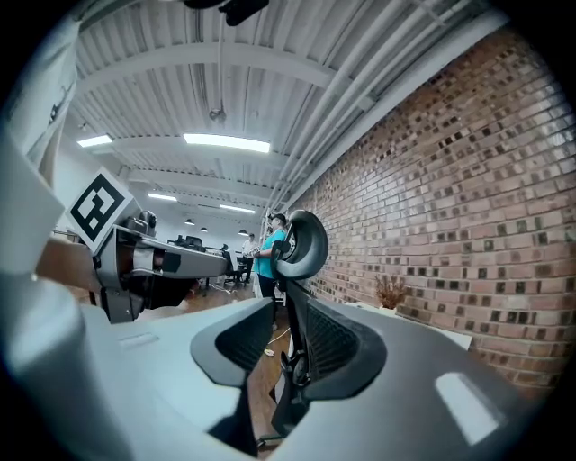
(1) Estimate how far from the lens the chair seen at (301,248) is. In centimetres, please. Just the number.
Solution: 36.8
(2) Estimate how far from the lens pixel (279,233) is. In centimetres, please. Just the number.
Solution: 185.9
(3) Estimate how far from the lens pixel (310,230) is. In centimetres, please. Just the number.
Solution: 31.8
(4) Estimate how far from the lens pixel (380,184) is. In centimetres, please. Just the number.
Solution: 93.6
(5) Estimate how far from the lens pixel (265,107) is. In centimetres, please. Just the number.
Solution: 143.8
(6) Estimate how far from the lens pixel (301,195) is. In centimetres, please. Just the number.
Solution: 277.5
